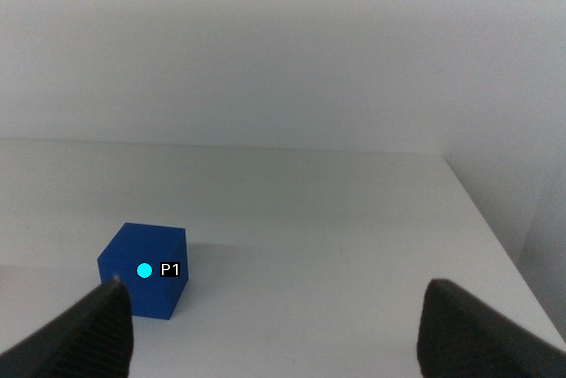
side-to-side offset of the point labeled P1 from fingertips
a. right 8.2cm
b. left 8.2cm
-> b. left 8.2cm
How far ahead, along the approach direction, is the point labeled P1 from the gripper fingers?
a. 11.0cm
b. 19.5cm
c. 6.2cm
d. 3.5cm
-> b. 19.5cm
